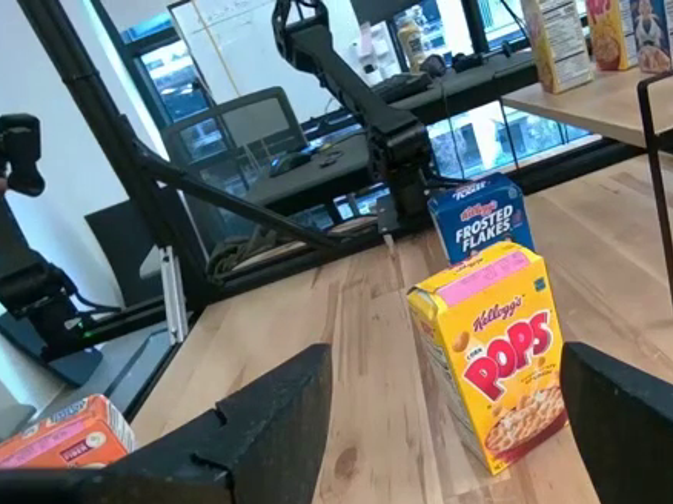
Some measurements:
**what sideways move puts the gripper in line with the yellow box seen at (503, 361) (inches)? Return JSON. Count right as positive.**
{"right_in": 1.8}

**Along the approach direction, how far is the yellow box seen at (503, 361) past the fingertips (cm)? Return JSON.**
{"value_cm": 15.5}

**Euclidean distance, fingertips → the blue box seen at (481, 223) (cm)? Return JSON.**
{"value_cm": 32.2}

